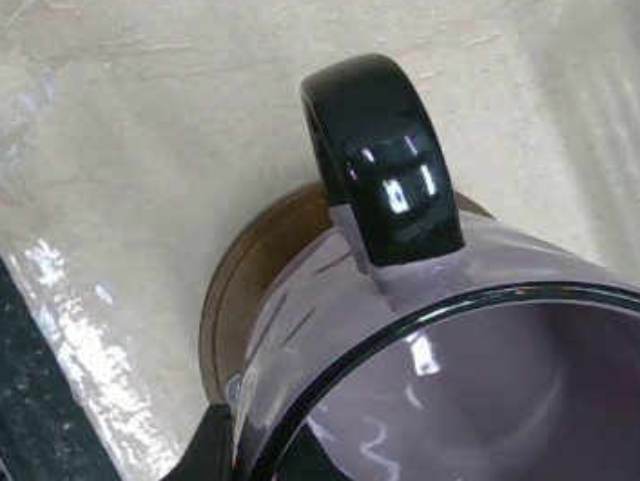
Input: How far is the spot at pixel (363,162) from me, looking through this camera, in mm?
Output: I'd estimate 112 millimetres.
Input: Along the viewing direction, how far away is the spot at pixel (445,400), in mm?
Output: 170 millimetres, roughly.
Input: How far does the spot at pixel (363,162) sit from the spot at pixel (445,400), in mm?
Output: Around 76 millimetres.
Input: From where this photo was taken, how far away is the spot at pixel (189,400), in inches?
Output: It's 10.1 inches away.
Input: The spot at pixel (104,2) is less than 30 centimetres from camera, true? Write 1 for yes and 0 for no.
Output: 1
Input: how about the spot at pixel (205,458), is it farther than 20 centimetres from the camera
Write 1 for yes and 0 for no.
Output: 0
